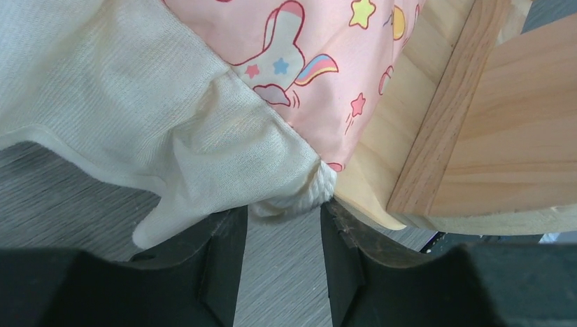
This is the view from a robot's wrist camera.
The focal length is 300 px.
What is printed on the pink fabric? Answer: Unicorns, stars and rainbows
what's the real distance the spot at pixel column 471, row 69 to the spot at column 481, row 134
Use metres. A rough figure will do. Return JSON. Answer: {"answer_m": 0.05}
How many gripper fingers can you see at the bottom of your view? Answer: Two
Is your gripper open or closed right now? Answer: Open
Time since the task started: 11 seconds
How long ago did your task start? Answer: Your task started 11 seconds ago.
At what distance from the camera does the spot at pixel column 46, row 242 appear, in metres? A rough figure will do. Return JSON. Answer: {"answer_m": 0.17}
